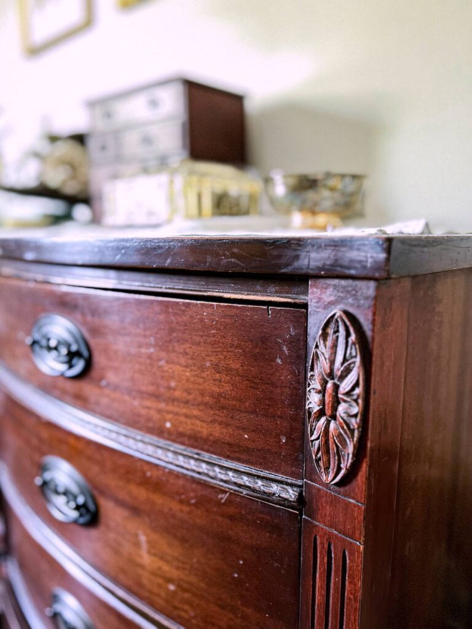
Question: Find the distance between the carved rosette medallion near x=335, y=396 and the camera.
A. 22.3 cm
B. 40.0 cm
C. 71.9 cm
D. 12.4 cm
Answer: B

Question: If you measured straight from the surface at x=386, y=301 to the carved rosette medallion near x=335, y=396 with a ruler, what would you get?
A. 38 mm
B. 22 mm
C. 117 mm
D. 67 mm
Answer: D

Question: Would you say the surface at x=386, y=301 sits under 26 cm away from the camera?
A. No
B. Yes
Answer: A

